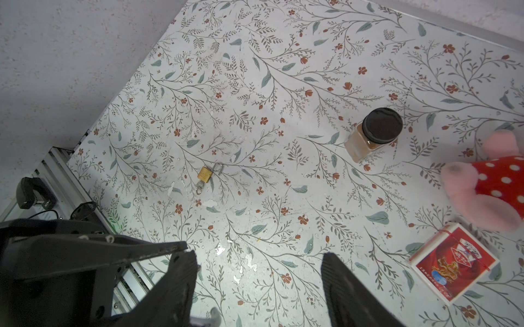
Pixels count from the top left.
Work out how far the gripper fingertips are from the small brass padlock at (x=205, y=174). About 307 mm.
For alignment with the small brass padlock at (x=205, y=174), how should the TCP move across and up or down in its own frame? You'd move 111 mm left and 110 mm down.
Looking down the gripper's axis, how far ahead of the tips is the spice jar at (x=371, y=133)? Roughly 161 mm.
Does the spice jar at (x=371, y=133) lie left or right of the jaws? Should be right.
